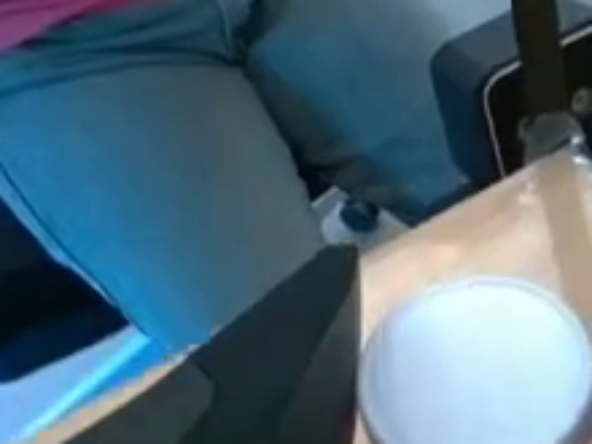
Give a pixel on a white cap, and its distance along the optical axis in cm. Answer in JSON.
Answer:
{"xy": [480, 380], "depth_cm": 9.8}

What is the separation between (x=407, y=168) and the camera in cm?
76.3

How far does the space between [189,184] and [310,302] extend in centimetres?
61.8

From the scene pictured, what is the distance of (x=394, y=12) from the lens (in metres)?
0.76

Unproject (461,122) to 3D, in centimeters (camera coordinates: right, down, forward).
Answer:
(4.6, -2.8, 23.7)

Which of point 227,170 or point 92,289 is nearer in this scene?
point 227,170

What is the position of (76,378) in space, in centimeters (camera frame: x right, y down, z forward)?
(-32.2, 23.0, 140.2)

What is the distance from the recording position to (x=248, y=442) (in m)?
0.06

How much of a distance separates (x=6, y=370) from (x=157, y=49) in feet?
1.06

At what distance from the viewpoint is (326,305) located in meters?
0.09

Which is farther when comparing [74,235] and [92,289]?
[92,289]

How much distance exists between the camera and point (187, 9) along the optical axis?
72.3 cm

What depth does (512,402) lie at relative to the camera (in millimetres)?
95

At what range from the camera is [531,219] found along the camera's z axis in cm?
19.3

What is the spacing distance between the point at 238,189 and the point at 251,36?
0.481 ft

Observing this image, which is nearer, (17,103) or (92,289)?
(17,103)

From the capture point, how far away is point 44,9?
2.297 feet

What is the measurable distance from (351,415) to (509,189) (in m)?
0.12
